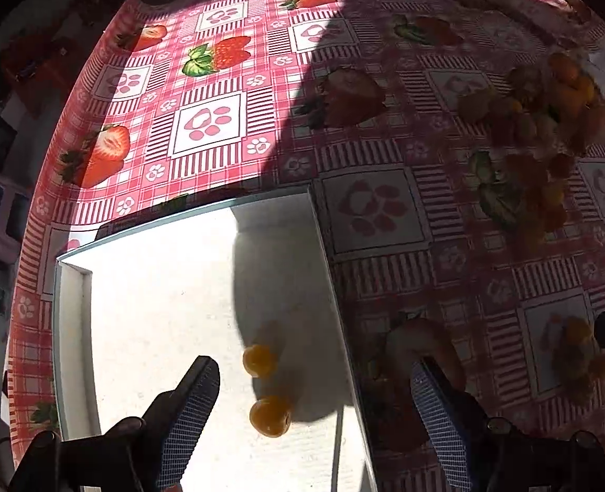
Question: Depth check: is the surface at [570, 435] in front of the tray located at [73, 337] from the camera's point of view? Yes or no?
Answer: Yes.

Question: Give the depth of the surface at [403, 153] relative to the camera. Use mm. Leave out the unit.
Answer: 242

Question: Does the surface at [235, 63] or the surface at [426, 297] sit farther from the camera?
Answer: surface at [235, 63]

Question: Am I right that the surface at [269, 136] is closer to the camera than the surface at [186, 54], or not? Yes or no?
Answer: Yes.

Question: Give the 3D distance separating the surface at [426, 297] and the tray located at [73, 337]. Use mm. Leave out the unit.
Answer: 264

Question: What depth does the camera see the surface at [224, 271] at, in mm? Leave out the unit.
Answer: 218

